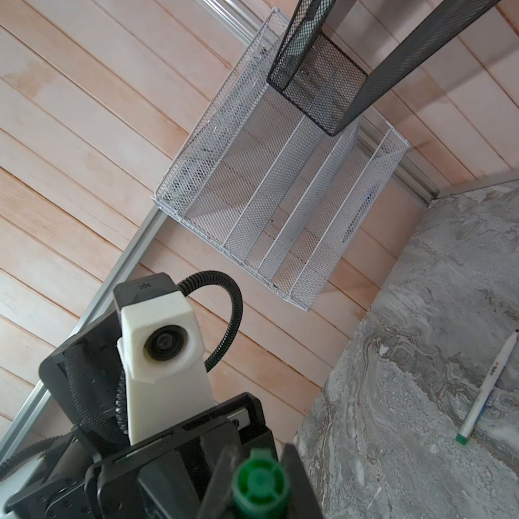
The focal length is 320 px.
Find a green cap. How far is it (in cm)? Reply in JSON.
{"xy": [260, 487], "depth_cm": 6.8}
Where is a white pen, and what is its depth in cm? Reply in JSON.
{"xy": [495, 370], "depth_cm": 34.1}
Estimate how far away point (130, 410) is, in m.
0.167
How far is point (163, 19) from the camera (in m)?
0.575
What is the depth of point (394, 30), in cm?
45.5
